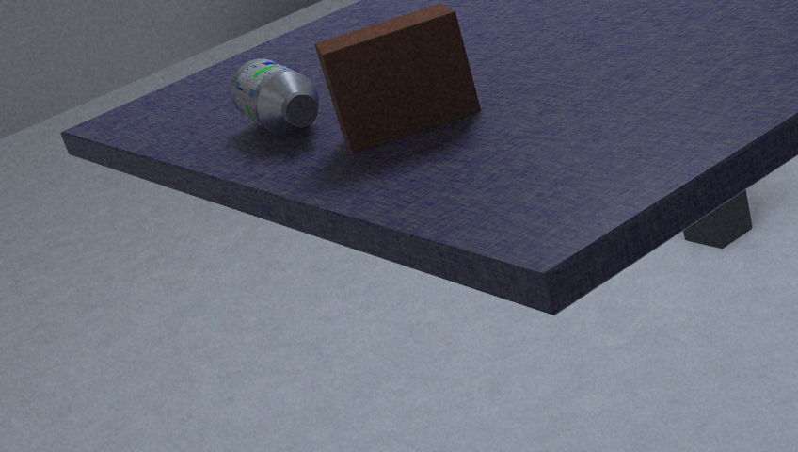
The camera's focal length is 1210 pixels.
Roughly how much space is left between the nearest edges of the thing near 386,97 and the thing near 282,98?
3.1 cm.

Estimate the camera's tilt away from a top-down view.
68 degrees.

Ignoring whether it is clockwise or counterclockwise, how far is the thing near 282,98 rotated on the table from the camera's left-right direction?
65 degrees.

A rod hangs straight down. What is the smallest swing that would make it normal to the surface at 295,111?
90 degrees.

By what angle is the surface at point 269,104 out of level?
71 degrees.

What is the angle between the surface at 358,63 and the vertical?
0 degrees.

